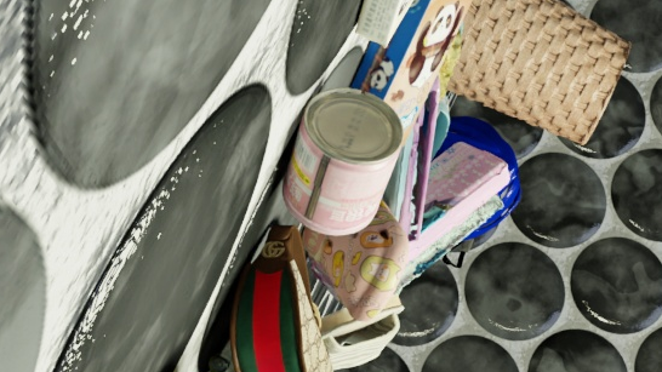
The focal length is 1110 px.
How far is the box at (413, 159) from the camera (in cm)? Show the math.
Edges: (435, 77), (411, 240)
Real size ≈ 15.3 cm
Size in pixels = √((435 - 411)² + (240 - 77)²) = 165 px
Depth = focal length × real size / size in pixels = 1110 × 15.3 / 165 = 102.9 cm
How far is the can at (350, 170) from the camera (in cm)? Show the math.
Edges: (360, 90), (319, 233)
Real size ≈ 9.8 cm
Size in pixels = √((360 - 319)² + (233 - 90)²) = 149 px
Depth = focal length × real size / size in pixels = 1110 × 9.8 / 149 = 73.0 cm
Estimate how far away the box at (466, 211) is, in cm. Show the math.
Edges: (460, 141), (391, 299)
Real size ≈ 18.6 cm
Size in pixels = √((460 - 391)² + (299 - 141)²) = 172 px
Depth = focal length × real size / size in pixels = 1110 × 18.6 / 172 = 120.0 cm
